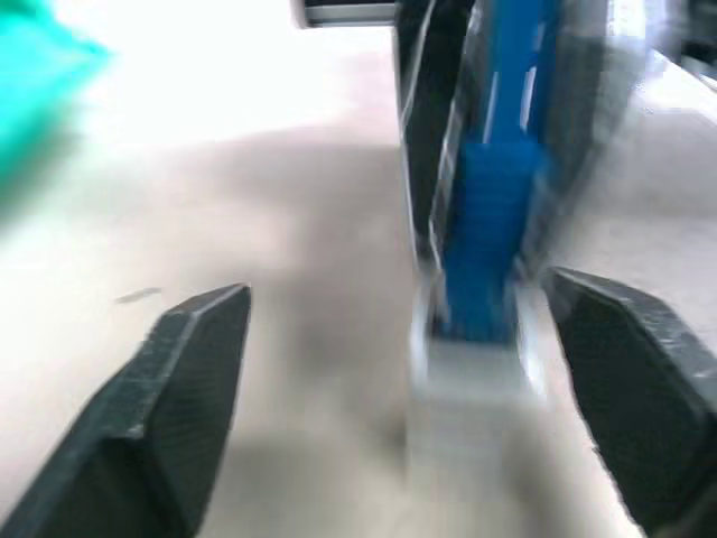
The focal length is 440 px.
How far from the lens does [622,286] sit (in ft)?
0.253

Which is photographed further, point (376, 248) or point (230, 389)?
point (376, 248)

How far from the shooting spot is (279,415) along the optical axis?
9.3 centimetres

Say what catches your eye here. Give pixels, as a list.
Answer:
- white coupler (471,376)

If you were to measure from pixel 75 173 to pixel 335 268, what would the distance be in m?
0.112

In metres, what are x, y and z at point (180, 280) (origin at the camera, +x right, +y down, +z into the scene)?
(-0.050, 0.003, 0.123)

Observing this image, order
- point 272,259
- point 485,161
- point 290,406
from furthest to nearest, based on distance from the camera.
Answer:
point 272,259 > point 290,406 > point 485,161

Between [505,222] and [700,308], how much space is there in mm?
80

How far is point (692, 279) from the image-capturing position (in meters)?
0.122

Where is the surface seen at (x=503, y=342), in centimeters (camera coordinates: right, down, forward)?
(2.9, 1.5, 9.0)

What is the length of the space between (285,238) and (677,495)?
0.108 m

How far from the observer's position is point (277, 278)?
12.3 cm

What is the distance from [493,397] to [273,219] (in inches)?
3.38

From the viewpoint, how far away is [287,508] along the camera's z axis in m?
0.079

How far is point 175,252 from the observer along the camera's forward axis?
13.1 cm

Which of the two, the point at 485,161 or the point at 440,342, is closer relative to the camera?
the point at 485,161

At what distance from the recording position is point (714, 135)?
17.9cm

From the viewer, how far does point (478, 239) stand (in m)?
0.075
